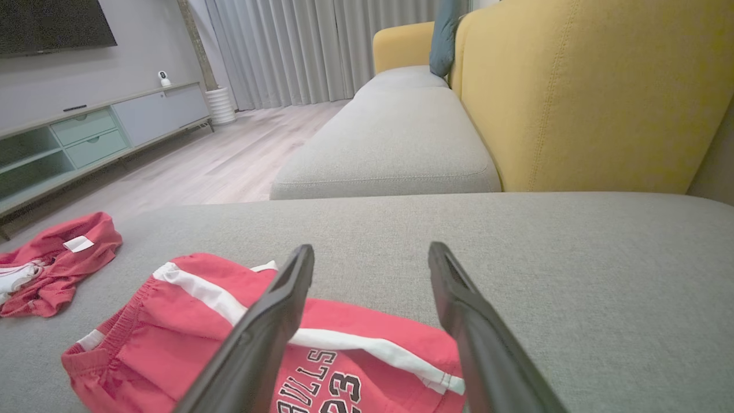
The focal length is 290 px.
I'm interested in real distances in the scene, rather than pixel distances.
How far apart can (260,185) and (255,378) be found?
1.646m

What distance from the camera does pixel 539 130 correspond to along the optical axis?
1.702ft

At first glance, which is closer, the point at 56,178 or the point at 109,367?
the point at 109,367

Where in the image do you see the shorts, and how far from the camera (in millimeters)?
(188, 328), 230 millimeters

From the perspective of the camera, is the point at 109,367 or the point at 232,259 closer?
the point at 109,367

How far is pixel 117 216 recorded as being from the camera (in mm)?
1483

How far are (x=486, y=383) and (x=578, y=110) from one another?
1.818 feet

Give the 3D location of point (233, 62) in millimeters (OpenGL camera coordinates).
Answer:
(-1746, 1881, -3820)

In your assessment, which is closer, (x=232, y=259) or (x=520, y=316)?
(x=520, y=316)

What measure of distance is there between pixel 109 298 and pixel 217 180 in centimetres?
158.8

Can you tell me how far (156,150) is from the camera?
272.4cm

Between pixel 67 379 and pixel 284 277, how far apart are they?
0.337 metres

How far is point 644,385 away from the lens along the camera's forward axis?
179mm

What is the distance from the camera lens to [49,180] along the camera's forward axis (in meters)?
1.687

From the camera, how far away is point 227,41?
12.188ft

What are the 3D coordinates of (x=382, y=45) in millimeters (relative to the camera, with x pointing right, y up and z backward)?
(141, 1463, -2703)

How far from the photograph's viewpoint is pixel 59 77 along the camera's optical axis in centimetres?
201.5

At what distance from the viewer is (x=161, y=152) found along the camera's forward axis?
2.618m
